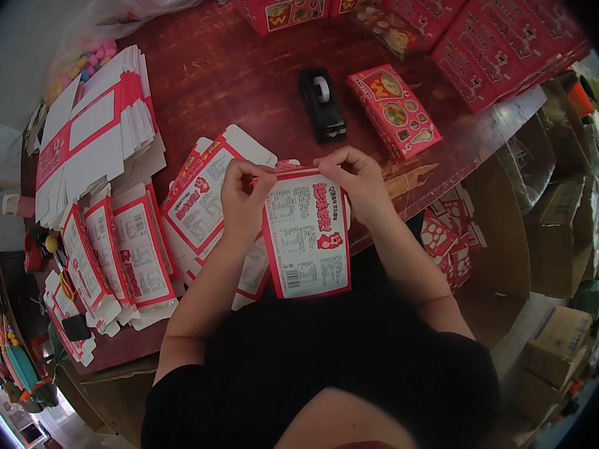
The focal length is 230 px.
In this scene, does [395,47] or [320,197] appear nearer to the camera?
[320,197]

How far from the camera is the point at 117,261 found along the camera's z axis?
323 mm

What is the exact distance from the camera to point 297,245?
332mm

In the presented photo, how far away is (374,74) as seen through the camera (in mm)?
403

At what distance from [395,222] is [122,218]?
487 mm

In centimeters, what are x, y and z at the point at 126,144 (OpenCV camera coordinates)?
(-34.0, -15.8, 33.9)

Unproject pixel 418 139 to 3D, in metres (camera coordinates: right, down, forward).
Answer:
(0.240, -0.167, 0.392)

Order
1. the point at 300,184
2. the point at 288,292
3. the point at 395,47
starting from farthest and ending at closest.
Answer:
the point at 395,47 → the point at 288,292 → the point at 300,184

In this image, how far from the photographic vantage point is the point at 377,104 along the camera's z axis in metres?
0.388

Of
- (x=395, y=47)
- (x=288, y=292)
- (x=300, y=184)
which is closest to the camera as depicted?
(x=300, y=184)

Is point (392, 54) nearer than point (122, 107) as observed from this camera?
No

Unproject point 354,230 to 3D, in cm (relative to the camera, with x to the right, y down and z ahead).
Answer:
(10.7, 1.1, 43.9)

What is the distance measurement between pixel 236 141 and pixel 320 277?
30.7 centimetres

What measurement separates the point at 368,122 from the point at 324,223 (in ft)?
0.894

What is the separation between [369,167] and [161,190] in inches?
16.49

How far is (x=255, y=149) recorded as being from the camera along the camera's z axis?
1.402 ft

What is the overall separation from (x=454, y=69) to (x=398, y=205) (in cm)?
42.9

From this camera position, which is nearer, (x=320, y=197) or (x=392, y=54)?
(x=320, y=197)

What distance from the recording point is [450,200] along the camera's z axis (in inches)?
36.65

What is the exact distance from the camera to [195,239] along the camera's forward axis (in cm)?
42.2

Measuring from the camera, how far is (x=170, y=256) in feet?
1.326

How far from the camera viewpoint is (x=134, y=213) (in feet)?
1.195

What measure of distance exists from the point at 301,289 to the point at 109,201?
399 mm
